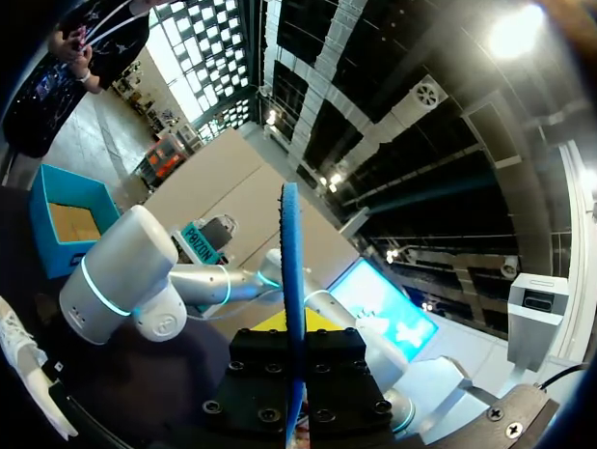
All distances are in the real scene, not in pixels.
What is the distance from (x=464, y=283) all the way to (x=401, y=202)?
13.924 ft

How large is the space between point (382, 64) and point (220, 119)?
23.378 feet

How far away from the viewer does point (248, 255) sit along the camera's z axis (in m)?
2.12

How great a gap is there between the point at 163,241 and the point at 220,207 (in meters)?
2.18

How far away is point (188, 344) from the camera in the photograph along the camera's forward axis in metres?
0.61

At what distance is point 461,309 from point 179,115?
1451.7 cm

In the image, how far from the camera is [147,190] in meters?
3.17

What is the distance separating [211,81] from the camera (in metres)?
6.44

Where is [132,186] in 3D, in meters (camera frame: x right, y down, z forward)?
(-2.895, -0.684, 2.648)

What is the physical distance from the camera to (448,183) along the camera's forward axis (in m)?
4.19

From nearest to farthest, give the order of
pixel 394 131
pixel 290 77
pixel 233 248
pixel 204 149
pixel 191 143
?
1. pixel 233 248
2. pixel 204 149
3. pixel 191 143
4. pixel 394 131
5. pixel 290 77

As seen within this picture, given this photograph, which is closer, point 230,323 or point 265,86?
point 230,323

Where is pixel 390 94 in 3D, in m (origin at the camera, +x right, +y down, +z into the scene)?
(2.304, -3.328, 4.025)

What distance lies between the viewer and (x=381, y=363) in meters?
0.25

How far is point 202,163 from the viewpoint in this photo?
7.640ft

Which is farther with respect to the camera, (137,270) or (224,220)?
(224,220)

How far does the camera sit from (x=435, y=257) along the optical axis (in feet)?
21.10
